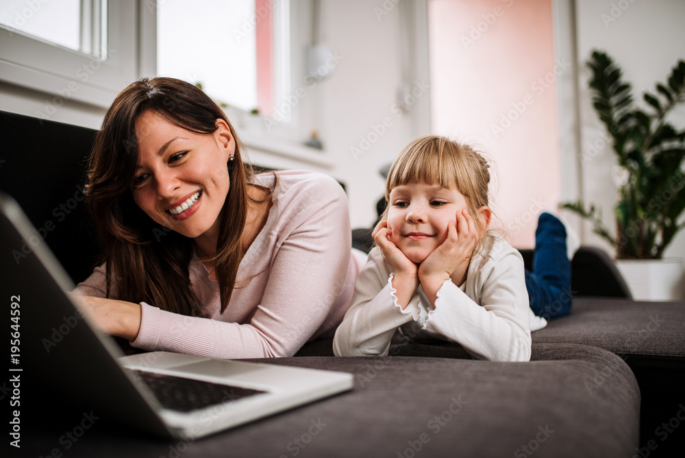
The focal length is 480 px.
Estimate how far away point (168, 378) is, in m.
0.396
